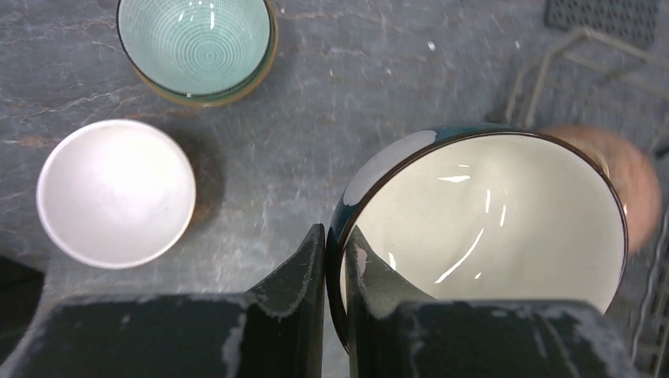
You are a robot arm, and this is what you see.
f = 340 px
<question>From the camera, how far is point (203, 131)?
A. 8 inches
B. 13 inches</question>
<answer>B</answer>
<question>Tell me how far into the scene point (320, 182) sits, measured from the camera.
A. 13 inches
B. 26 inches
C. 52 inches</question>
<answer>A</answer>
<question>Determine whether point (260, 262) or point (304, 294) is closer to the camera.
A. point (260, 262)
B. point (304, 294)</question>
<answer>B</answer>
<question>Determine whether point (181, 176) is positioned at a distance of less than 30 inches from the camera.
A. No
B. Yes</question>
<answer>B</answer>
